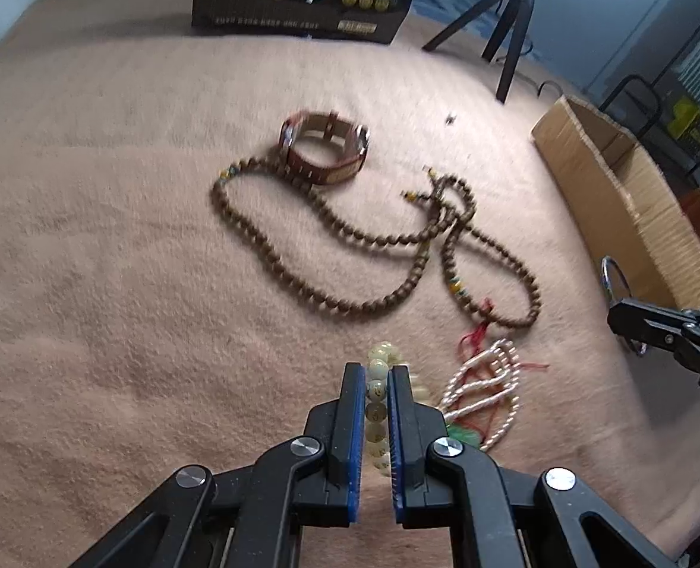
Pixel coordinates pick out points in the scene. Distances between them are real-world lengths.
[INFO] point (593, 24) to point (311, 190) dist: 220 centimeters
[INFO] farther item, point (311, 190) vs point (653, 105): point (653, 105)
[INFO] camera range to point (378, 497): 15 centimeters
